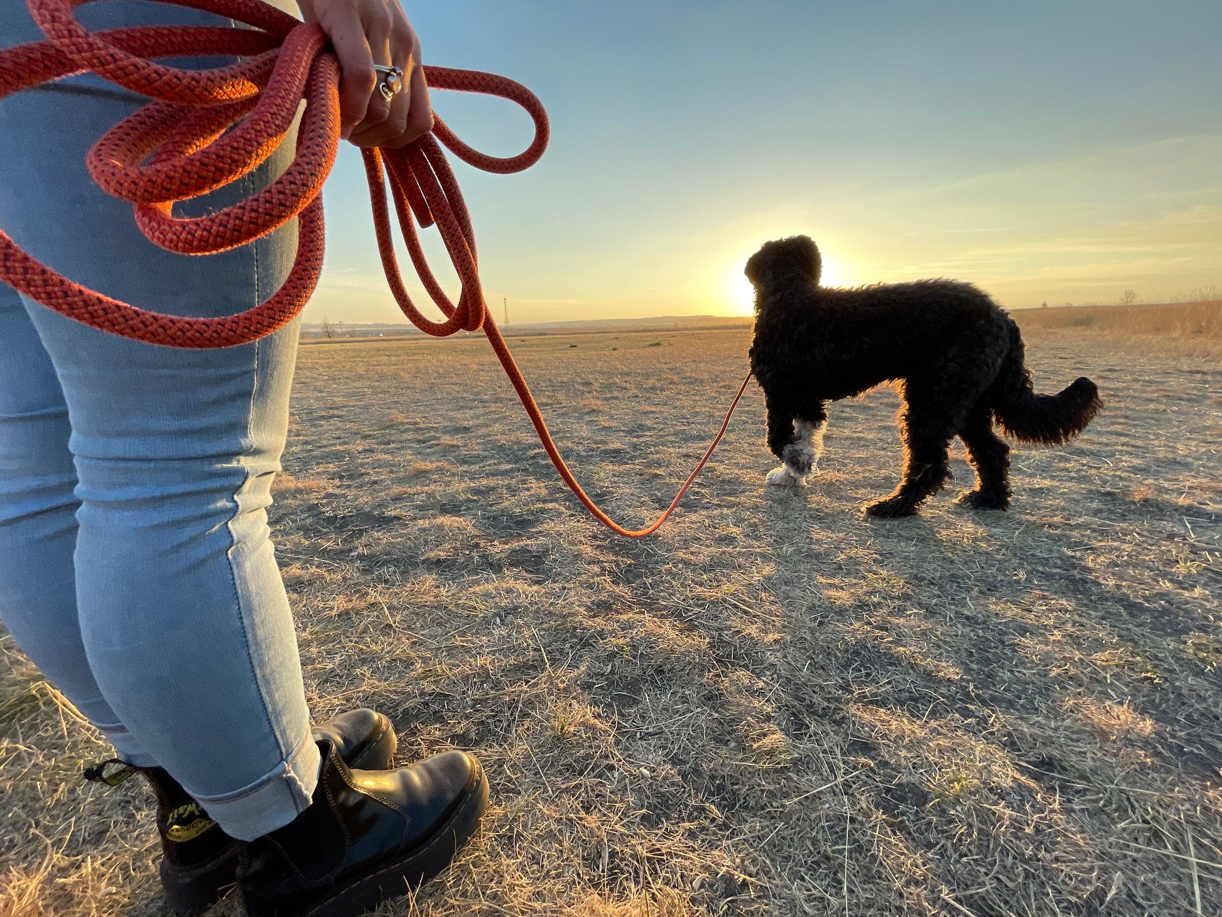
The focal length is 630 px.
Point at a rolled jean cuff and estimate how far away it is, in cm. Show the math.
Location: (268, 796)
Edges: (220, 825), (321, 762)
Apparent size = √((321 - 220)² + (825 - 762)²) = 119 px
Real size ≈ 13.0 cm
Depth = focal length × real size / apparent size = 630 × 13.0 / 119 = 68.8 cm
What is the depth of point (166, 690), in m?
0.61
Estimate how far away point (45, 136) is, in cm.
58.0
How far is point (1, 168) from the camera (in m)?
0.58
